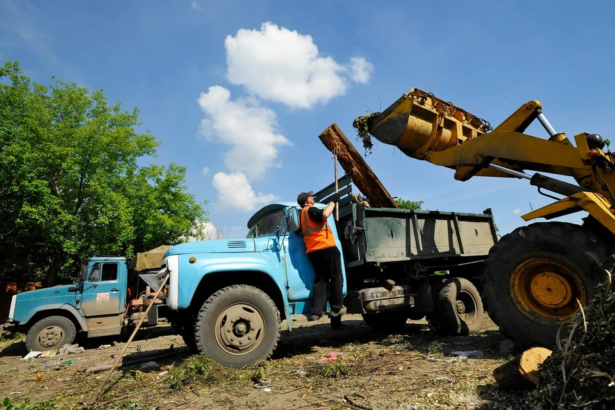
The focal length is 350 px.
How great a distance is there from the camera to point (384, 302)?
18.1ft

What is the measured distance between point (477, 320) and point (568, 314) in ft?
8.89

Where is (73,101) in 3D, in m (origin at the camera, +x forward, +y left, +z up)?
(15.42, 10.41, 4.61)

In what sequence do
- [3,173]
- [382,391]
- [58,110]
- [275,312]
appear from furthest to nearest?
[58,110] → [3,173] → [275,312] → [382,391]

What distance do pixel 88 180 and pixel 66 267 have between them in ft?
11.6

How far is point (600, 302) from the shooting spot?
2.42m

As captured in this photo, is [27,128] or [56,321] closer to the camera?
[56,321]

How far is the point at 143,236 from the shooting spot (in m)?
14.2

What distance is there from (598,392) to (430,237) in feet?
14.5

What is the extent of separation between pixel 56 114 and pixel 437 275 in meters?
16.5

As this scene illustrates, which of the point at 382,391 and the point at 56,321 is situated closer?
the point at 382,391

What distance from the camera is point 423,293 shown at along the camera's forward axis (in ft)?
19.8

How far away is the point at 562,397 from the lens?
6.90 feet

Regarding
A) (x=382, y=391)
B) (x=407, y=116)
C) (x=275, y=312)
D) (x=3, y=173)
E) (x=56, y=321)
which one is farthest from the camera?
(x=3, y=173)

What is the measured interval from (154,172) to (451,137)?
1368 centimetres

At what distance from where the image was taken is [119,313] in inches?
360

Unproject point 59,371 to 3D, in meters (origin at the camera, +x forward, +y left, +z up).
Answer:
(5.48, 3.93, -2.65)

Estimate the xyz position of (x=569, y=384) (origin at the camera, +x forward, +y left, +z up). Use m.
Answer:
(2.17, -1.64, -1.13)

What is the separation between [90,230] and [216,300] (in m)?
11.2

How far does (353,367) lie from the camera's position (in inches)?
167

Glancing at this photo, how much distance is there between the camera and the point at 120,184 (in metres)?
15.1

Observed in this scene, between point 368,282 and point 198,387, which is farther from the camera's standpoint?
point 368,282

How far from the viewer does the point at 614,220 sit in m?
3.58
